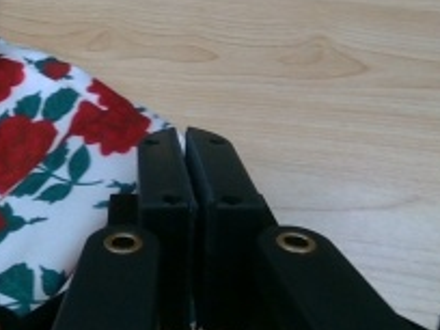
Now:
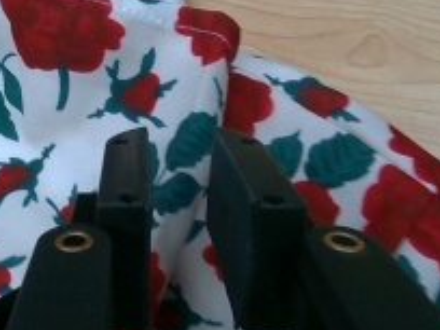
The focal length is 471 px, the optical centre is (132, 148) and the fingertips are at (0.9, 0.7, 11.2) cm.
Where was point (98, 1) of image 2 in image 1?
out of view
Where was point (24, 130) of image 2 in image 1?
out of view
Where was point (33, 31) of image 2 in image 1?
out of view
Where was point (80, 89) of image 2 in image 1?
out of view
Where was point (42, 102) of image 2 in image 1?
out of view
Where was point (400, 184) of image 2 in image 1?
[87, 109]
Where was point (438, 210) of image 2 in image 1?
[106, 120]
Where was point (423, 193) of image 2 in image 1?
[98, 111]
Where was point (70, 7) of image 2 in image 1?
out of view
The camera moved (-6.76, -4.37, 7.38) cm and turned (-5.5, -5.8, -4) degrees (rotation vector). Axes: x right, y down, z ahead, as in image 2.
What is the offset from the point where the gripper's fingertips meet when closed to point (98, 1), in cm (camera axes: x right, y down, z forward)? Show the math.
In image 1: out of view, so can't triangulate
Depth ≈ 13.3 cm
Right of the camera = (x − centre x) × depth / focal length = (98 − 132) × 13.3 / 471 = -1.0 cm
Down from the camera = (y − centre y) × depth / focal length = (1 − 148) × 13.3 / 471 = -4.2 cm
Offset = (right, down, depth) − fingertips = (-1.0, -4.2, 13.3) − (0.9, 0.7, 11.2) = (-1.9, -4.9, 2.1) cm
Is that point where the fingertips would close? no
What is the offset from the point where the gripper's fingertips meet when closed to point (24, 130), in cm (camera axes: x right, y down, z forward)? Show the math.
In image 1: out of view, so can't triangulate
Depth ≈ 15.6 cm
Right of the camera = (x − centre x) × depth / focal length = (24 − 132) × 15.6 / 471 = -3.6 cm
Down from the camera = (y − centre y) × depth / focal length = (130 − 148) × 15.6 / 471 = -0.6 cm
Offset = (right, down, depth) − fingertips = (-3.6, -0.6, 15.6) − (0.9, 0.7, 11.2) = (-4.5, -1.3, 4.4) cm
Is that point where the fingertips would close? no
